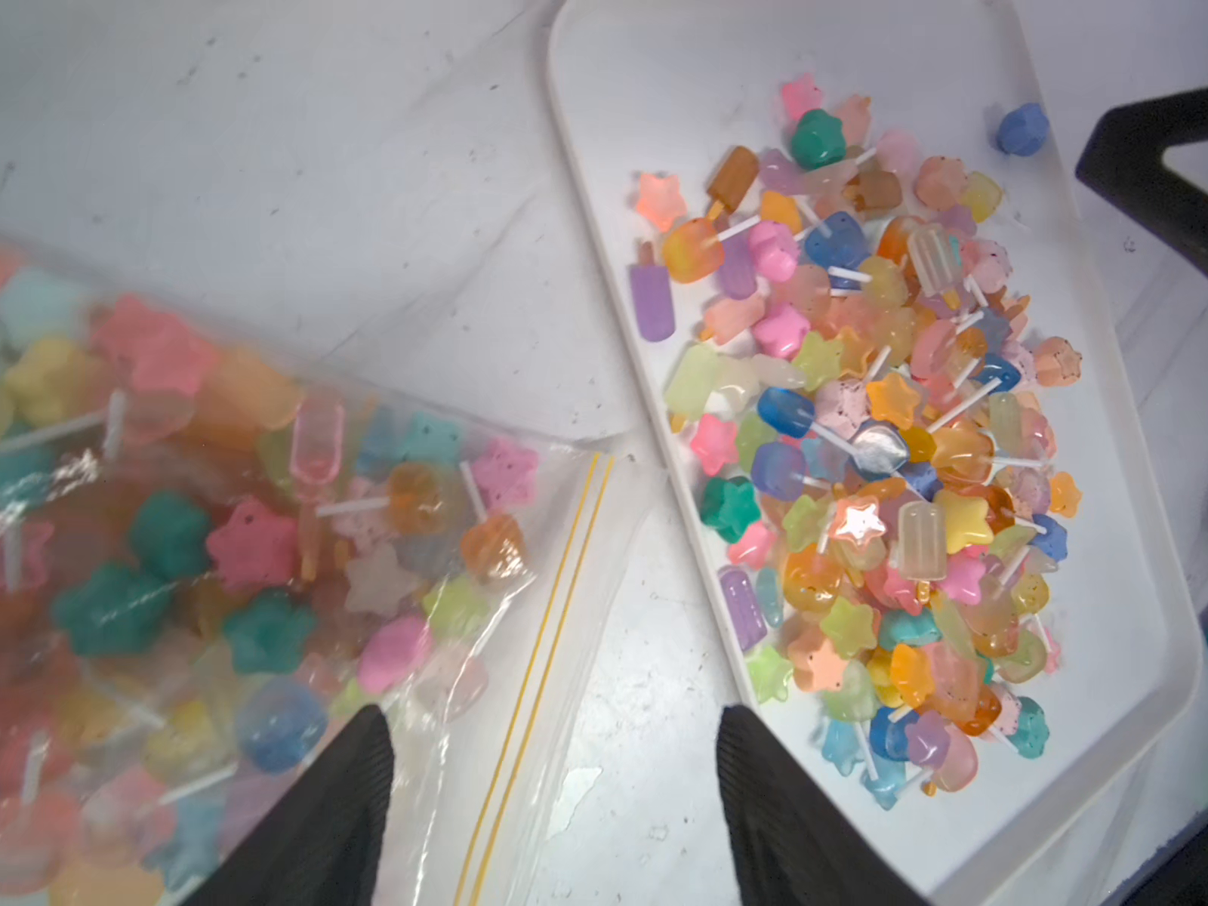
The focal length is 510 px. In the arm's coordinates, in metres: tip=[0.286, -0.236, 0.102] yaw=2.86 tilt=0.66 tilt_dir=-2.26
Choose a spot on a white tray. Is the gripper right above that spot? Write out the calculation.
White tray: pixel (667, 73)
Spot straight below the gripper: (493, 635)
Error right in the image ≈ 0.066 m
Error up in the image ≈ 0.206 m
Image right, in the arm's axes = (cos(yaw), sin(yaw)) = (cos(2.86), sin(2.86)) = (-0.961, 0.278)
Image up, in the arm's axes = (-sin(yaw), cos(yaw)) = (-0.278, -0.961)
Move = error right × image right + error up × image up = 0.066 × (-0.961, 0.278) + 0.206 × (-0.278, -0.961) = (-0.121, -0.180) m
Goal = tip + move = (0.286, -0.236) + (-0.121, -0.180) = (0.165, -0.416) m
Length of the move = √((-0.121)² + (-0.180)²) = 0.217 m
Lined up (within 0.02 m)? 0.217 ≥ 0.02, so no
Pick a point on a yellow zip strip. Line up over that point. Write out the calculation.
Yellow zip strip: pixel (607, 460)
Spot straight below the gripper: (493, 635)
Error right in the image ≈ 0.043 m
Error up in the image ≈ 0.057 m
Image right, in the arm's axes = (cos(yaw), sin(yaw)) = (cos(2.86), sin(2.86)) = (-0.961, 0.278)
Image up, in the arm's axes = (-sin(yaw), cos(yaw)) = (-0.278, -0.961)
Move = error right × image right + error up × image up = 0.043 × (-0.961, 0.278) + 0.057 × (-0.278, -0.961) = (-0.057, -0.043) m
Goal = tip + move = (0.286, -0.236) + (-0.057, -0.043) = (0.229, -0.279) m
Length of the move = √((-0.057)² + (-0.043)²) = 0.071 m
Lined up already (within 0.02 m)? 0.071 ≥ 0.02, so no
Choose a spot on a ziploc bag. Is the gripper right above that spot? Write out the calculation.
Ziploc bag: pixel (174, 549)
Spot straight below the gripper: (493, 635)
Error right in the image ≈ -0.088 m
Error up in the image ≈ 0.030 m
Image right, in the arm's axes = (cos(yaw), sin(yaw)) = (cos(2.86), sin(2.86)) = (-0.961, 0.278)
Image up, in the arm's axes = (-sin(yaw), cos(yaw)) = (-0.278, -0.961)
Move = error right × image right + error up × image up = -0.088 × (-0.961, 0.278) + 0.030 × (-0.278, -0.961) = (0.076, -0.053) m
Goal = tip + move = (0.286, -0.236) + (0.076, -0.053) = (0.362, -0.289) m
Length of the move = √(0.076² + (-0.053)²) = 0.093 m
Lined up (within 0.02 m)? 0.093 ≥ 0.02, so no
